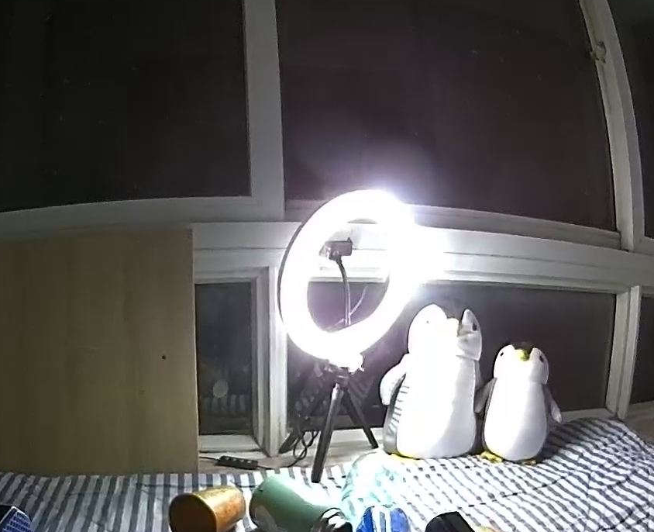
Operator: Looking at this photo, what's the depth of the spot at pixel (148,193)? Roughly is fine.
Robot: About 81 cm.
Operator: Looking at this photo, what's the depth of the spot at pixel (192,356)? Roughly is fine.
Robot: About 74 cm.
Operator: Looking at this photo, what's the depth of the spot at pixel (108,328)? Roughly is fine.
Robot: About 71 cm.
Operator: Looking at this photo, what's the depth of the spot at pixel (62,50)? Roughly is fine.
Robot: About 78 cm.
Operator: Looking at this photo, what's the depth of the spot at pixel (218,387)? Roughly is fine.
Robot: About 87 cm.
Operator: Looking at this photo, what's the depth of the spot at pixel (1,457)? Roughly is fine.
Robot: About 62 cm.
